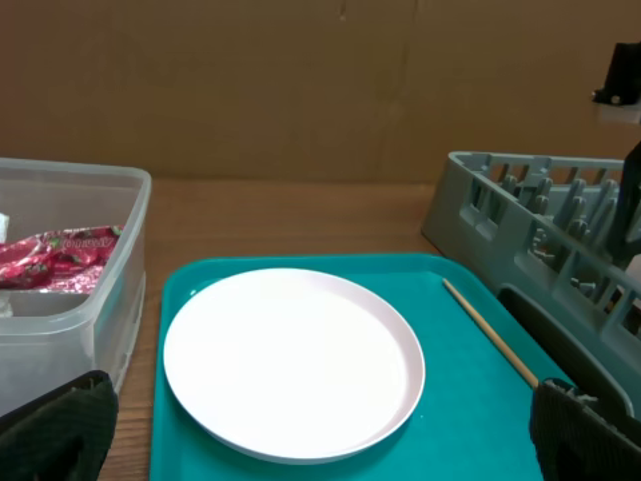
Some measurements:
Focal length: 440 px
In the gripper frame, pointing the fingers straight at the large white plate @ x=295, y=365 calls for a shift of 0.022 m left and 0.151 m down.
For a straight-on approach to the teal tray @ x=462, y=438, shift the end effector 0.093 m right and 0.175 m down.
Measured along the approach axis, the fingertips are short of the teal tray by 0.133 m.
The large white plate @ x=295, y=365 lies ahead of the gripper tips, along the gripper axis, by 0.178 m.
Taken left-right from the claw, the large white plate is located 0.022 m left.
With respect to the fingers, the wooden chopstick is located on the right.
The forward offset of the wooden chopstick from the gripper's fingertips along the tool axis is 0.259 m.
